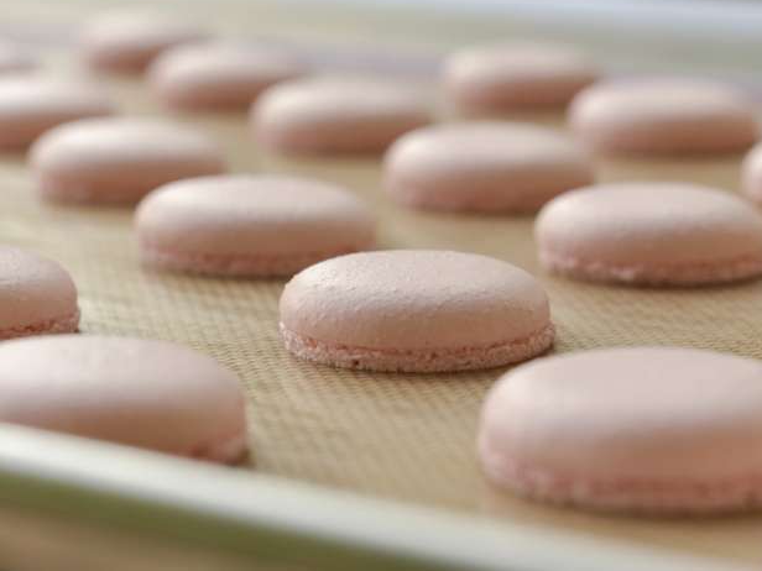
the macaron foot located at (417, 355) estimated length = 1.4 inches
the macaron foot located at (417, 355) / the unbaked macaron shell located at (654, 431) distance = 2.4 inches
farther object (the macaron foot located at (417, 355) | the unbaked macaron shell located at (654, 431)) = the macaron foot
